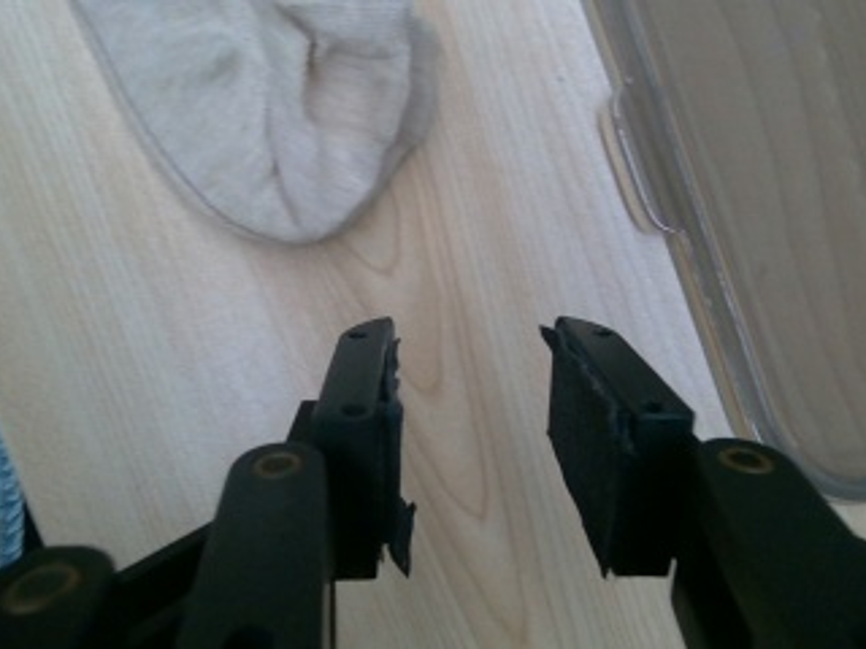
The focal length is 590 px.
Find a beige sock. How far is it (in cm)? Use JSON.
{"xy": [274, 87], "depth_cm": 16.2}
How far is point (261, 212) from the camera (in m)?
0.162
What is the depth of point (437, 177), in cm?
16.7
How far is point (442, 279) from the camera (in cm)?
16.8
